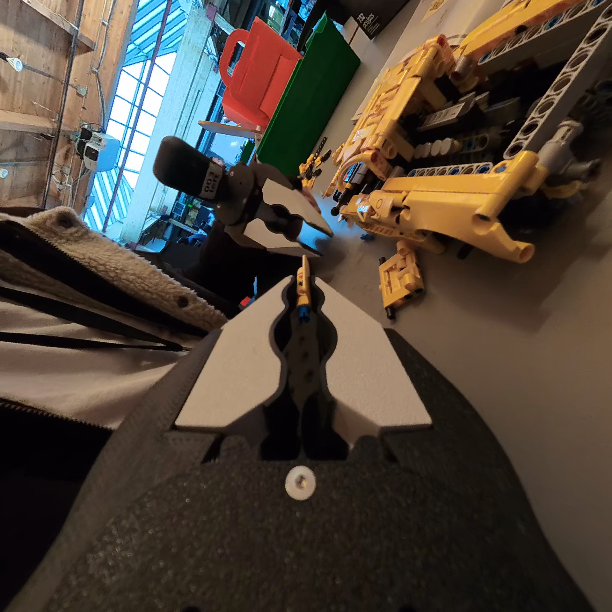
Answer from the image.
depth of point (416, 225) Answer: Somewhere near 0.137 metres.
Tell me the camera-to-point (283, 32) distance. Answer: Roughly 3.488 metres from the viewpoint.
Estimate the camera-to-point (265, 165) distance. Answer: I'd estimate 0.290 metres.
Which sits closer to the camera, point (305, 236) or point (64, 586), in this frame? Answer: Point (64, 586), I think.
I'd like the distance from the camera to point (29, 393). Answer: Its depth is about 0.218 metres.
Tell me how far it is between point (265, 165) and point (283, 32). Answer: It's about 4.795 metres.
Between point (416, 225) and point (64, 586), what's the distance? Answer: I get 0.161 metres.
